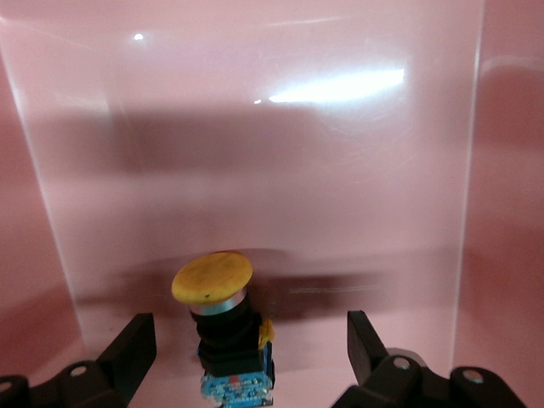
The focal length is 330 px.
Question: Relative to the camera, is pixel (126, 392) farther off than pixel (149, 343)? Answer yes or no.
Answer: No

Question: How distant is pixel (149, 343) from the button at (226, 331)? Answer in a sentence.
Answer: They're about 0.035 m apart.

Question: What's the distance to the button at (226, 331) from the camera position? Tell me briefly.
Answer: Around 0.158 m.

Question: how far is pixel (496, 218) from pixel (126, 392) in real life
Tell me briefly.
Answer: Just about 0.166 m.

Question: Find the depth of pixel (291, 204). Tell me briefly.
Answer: Roughly 0.167 m.

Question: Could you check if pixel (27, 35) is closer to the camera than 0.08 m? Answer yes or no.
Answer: No

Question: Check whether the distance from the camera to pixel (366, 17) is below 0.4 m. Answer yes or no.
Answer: Yes

